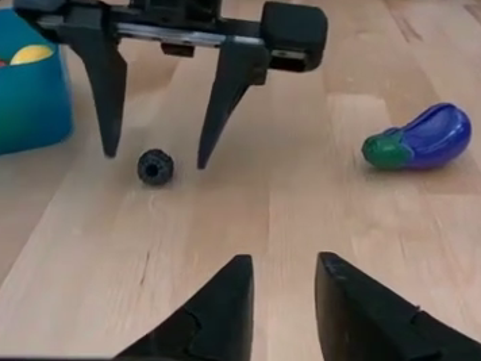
| width across the berry near [154, 166] | 0.02 m |
| the berry near [154, 166] z distance from camera | 0.28 m |
